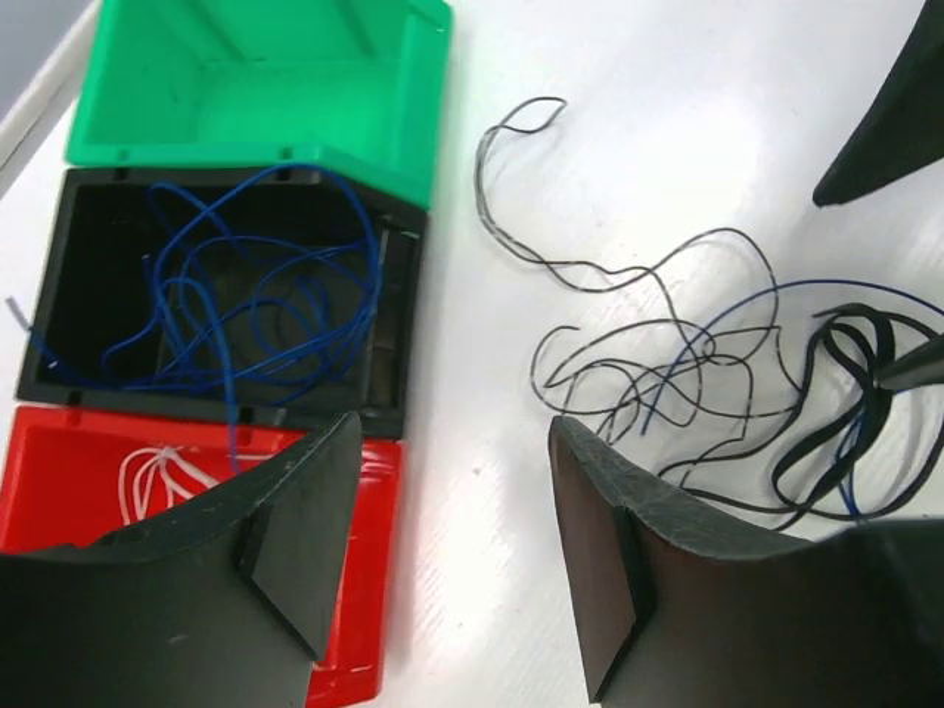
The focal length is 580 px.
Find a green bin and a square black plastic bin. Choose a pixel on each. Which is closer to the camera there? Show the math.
Green bin: at (195, 81), depth ≈ 36.0 cm
Square black plastic bin: at (93, 306), depth ≈ 29.7 cm
Comparison: 29.7 < 36.0
Answer: square black plastic bin
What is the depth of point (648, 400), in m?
0.29
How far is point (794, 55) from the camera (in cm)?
30.7
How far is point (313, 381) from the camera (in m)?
0.32
